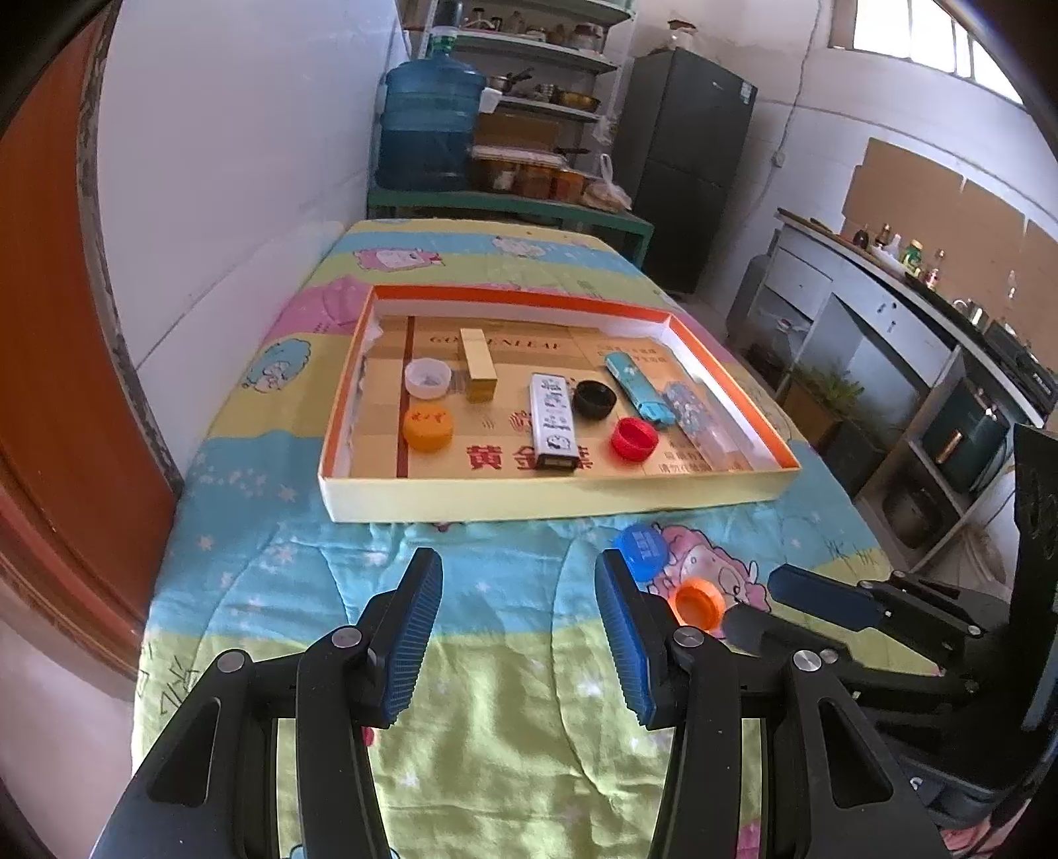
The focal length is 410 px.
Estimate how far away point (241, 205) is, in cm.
21.1
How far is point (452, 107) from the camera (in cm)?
75.0
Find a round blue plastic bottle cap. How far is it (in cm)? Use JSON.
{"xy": [645, 550], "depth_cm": 19.6}
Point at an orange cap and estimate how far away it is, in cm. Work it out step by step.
Location: (428, 421)
Edge pixels: (402, 427), (453, 427)
Size in pixels = 453 - 402 = 51 px
Physical size ≈ 3.0 cm
Distance = focal length · physical size / size in pixels = 410 · 3.0 / 51 = 24.1 cm
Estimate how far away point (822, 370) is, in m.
1.203
